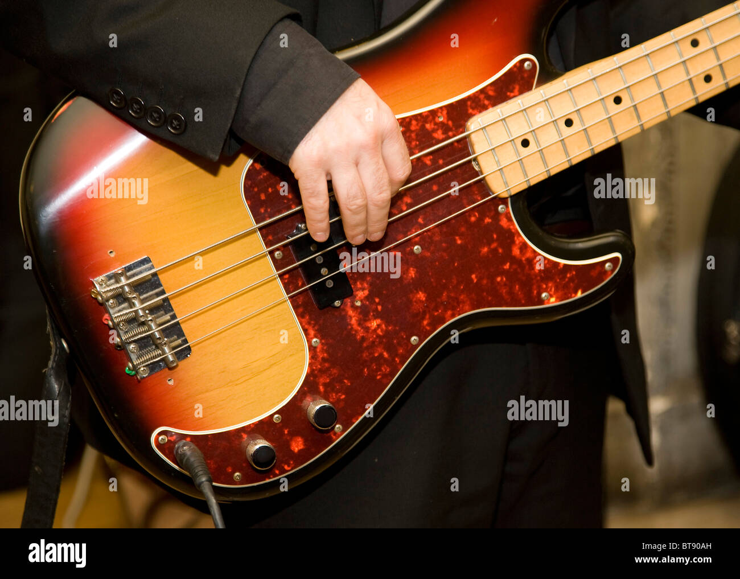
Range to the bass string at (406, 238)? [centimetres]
70.2

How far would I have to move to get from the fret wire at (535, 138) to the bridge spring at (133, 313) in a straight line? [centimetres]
33.2

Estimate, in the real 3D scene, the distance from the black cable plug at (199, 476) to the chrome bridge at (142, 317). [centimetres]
11.6

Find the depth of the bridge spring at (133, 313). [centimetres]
63.1

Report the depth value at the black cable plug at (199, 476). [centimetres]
63.3

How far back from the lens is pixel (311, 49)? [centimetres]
60.9

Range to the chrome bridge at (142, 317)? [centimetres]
63.4

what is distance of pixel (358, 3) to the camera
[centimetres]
71.5

